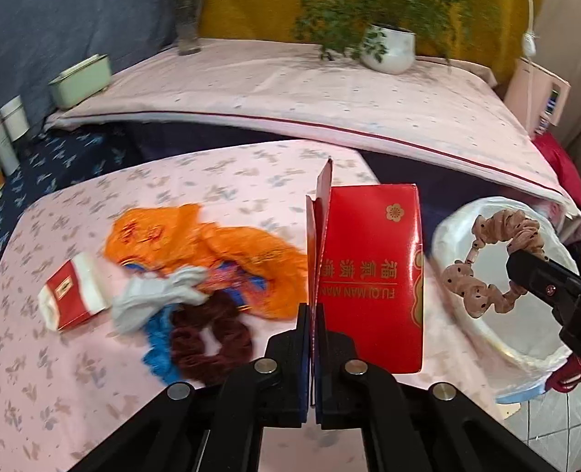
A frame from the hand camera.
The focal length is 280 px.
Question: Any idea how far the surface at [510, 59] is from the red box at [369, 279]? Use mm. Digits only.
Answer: 1046

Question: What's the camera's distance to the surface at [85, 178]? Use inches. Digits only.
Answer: 22.5

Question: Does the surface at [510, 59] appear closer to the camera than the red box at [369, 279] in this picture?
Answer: no

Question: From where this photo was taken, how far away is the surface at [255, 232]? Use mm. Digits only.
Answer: 298

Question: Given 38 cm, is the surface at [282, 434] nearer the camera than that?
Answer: yes

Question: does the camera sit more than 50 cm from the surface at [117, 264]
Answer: no

